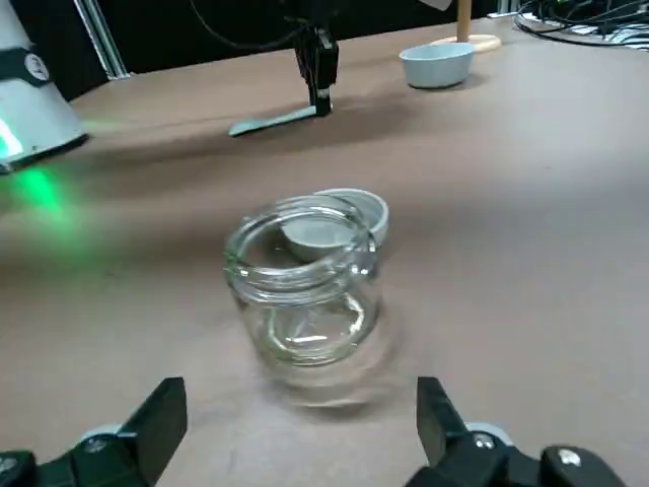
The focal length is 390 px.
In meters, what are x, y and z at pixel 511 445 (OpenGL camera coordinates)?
(0.046, -0.050, -0.097)

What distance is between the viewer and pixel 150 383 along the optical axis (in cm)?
22.8

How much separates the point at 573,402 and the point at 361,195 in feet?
0.672

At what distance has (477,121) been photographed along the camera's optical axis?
19.16 inches

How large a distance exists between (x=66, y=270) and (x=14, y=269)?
0.059 meters

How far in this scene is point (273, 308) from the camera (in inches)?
8.66

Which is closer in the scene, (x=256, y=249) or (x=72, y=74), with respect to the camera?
(x=256, y=249)

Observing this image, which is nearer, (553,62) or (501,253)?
(501,253)

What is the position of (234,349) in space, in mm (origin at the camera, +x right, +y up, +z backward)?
(-56, -64, -240)

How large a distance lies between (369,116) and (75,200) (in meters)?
0.397

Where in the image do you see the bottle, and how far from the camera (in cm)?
(305, 285), 20.7 cm

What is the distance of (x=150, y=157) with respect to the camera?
555mm

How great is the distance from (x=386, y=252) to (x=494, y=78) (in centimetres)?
48.1

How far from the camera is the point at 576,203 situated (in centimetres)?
31.3

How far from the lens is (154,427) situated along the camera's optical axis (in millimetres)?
114

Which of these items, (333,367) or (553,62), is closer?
(333,367)

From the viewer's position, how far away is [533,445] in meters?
0.169

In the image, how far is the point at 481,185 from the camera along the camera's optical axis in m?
0.358
